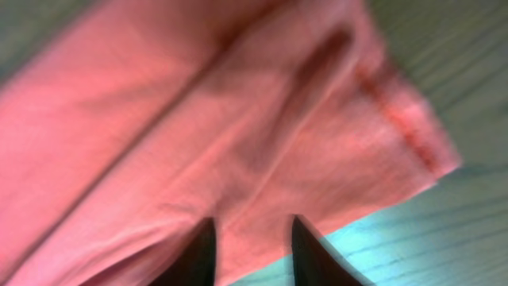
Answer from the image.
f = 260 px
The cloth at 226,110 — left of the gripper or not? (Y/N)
Y
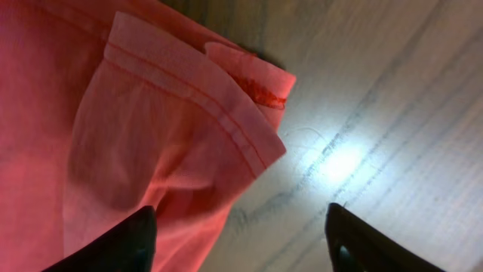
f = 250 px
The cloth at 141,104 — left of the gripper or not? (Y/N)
Y
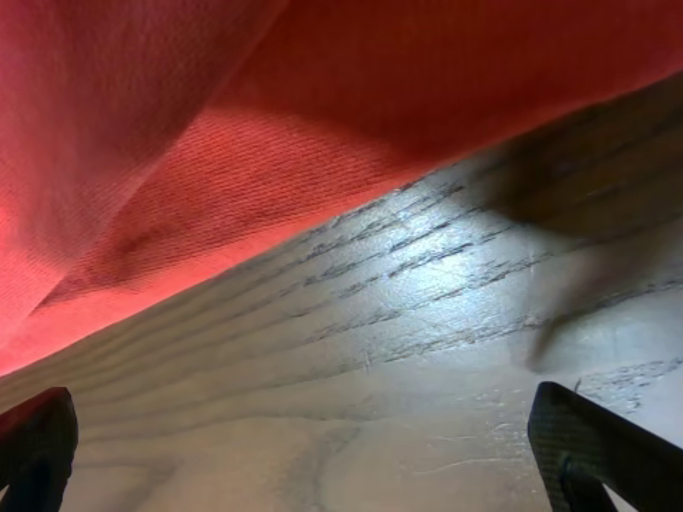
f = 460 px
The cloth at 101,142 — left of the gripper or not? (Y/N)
Y
